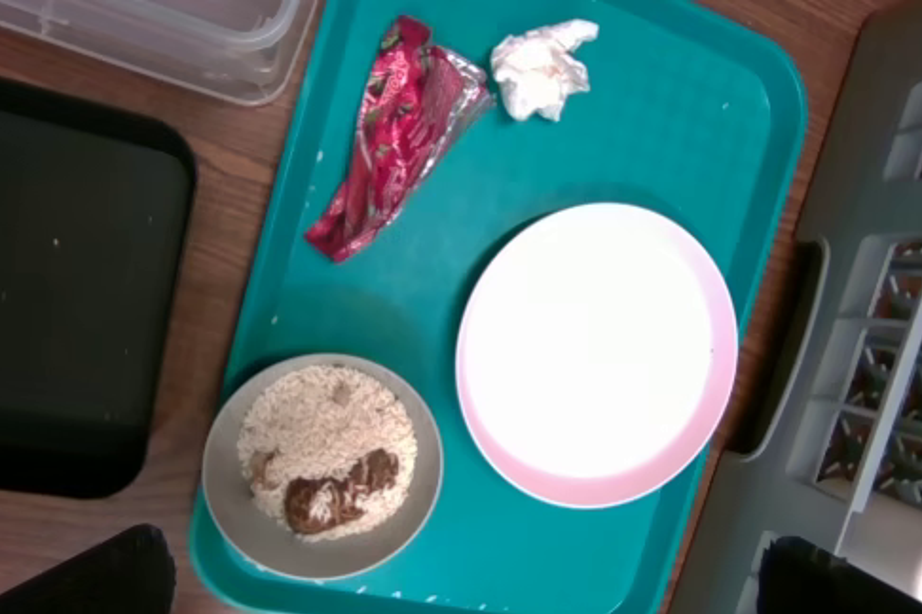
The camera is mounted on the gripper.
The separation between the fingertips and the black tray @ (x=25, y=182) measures 33 centimeters.
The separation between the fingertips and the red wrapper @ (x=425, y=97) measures 29 centimeters.
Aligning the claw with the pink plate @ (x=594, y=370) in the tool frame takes 8 centimeters right and 12 centimeters down.
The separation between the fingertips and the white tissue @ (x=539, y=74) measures 31 centimeters.
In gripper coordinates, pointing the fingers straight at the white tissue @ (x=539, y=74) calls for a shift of 4 centimeters right and 6 centimeters up.
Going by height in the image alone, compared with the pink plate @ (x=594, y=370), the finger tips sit lower.
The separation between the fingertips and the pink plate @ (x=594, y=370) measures 31 centimeters.
